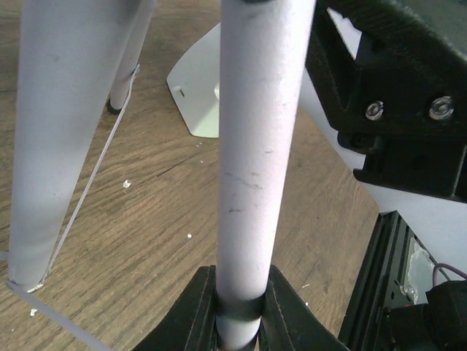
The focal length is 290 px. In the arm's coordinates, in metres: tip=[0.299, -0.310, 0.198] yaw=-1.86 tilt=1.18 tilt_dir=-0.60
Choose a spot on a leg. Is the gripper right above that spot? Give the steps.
Leg: pixel (265, 34)
Going straight down, the gripper lands at: (95, 344)
Error right in the image ≈ -0.043 m, ignoring height (the point only appears right of the landing spot because of the viewpoint)
Error up in the image ≈ 0.009 m
Image right, in the arm's axes = (cos(yaw), sin(yaw)) = (cos(-1.86), sin(-1.86)) = (-0.285, -0.958)
Image up, in the arm's axes = (-sin(yaw), cos(yaw)) = (0.958, -0.285)
Move = error right * image right + error up * image up = -0.043 * (-0.285, -0.958) + 0.009 * (0.958, -0.285) = (0.021, 0.039) m
Goal = tip + move = (0.299, -0.310) + (0.021, 0.039) = (0.320, -0.271) m
Length of the move = sqrt(0.021^2 + 0.039^2) = 0.044 m
Lined up (within 0.02 m)? 0.044 >= 0.02, so no
